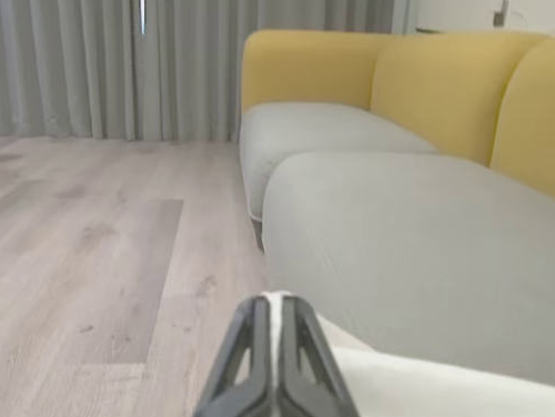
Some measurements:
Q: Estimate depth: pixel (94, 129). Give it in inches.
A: About 134 inches
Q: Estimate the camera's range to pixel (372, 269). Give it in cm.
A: About 68 centimeters
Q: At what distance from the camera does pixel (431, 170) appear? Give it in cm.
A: About 121 centimeters
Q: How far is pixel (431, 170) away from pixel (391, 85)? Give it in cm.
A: About 121 centimeters
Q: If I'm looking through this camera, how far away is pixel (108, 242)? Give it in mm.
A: About 1710 millimeters
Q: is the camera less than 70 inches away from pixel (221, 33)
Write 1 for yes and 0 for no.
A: 0
